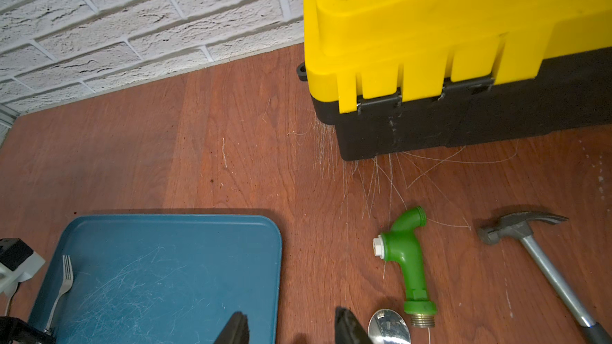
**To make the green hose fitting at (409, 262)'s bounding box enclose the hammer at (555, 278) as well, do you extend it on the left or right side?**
right

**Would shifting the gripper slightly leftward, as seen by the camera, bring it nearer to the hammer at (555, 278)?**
no

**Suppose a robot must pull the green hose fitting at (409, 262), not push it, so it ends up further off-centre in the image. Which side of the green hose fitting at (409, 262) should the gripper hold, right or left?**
right

